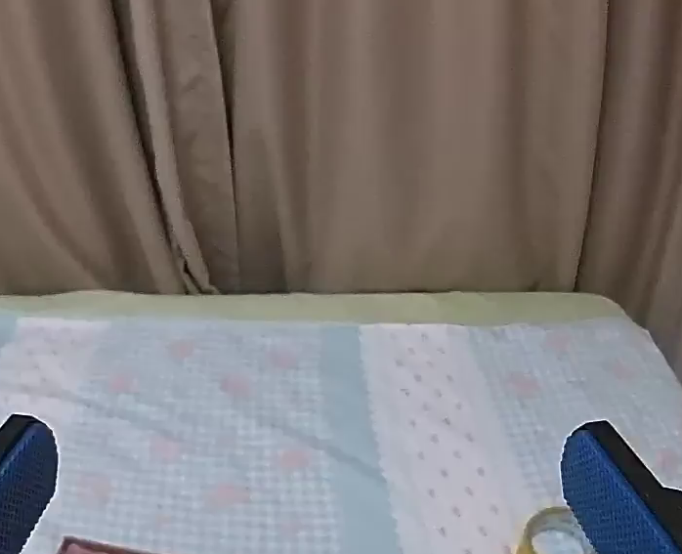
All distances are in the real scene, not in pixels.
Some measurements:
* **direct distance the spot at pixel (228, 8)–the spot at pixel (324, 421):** 25 in
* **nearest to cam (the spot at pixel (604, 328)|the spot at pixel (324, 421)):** the spot at pixel (324, 421)
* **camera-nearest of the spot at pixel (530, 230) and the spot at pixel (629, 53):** the spot at pixel (629, 53)
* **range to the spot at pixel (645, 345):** 36 in
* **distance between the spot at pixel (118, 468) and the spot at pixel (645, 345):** 33 in
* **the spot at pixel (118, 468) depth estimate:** 28 in
